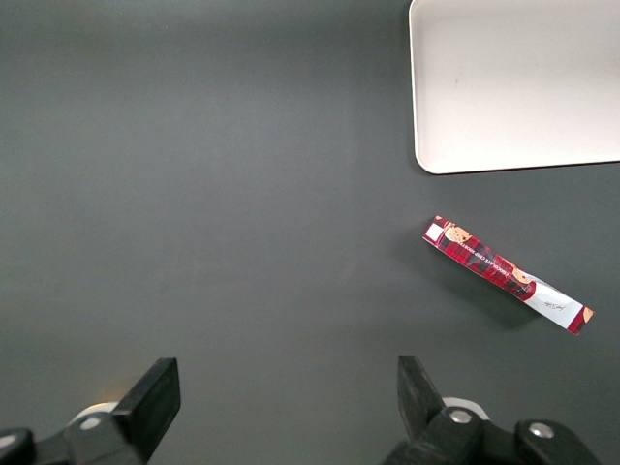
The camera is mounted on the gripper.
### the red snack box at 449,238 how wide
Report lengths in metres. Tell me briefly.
Something like 0.034 m.

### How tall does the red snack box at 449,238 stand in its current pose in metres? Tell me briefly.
It's 0.089 m tall.

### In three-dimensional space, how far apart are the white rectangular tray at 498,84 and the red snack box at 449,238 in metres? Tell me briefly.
Estimated: 0.251 m.

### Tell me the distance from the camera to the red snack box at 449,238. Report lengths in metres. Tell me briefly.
It's about 0.499 m away.

